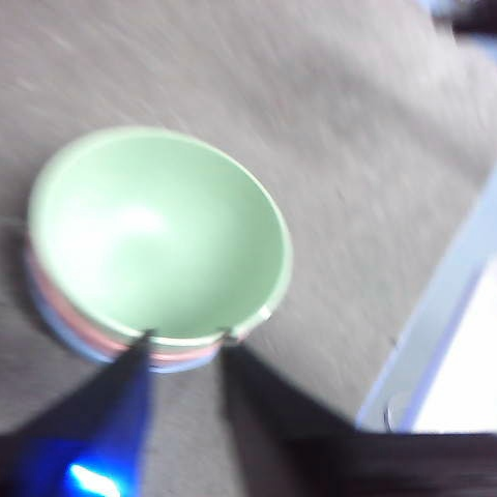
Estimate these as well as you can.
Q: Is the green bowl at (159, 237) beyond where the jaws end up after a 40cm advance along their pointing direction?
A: No.
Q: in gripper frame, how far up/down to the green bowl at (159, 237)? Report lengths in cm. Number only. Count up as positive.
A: -4.6
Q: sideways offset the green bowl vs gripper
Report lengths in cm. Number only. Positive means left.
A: +2.1
